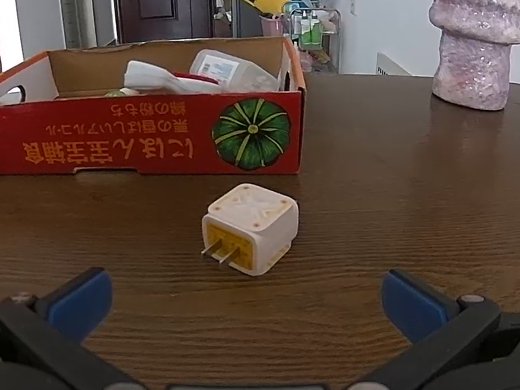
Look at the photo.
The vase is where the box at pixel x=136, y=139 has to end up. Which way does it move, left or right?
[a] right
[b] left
[a]
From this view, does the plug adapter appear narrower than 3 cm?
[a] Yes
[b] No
[b]
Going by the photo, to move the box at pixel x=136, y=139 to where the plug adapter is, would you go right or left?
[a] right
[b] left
[a]
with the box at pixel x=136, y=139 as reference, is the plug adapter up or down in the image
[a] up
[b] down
[b]
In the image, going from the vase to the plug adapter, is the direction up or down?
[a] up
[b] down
[b]
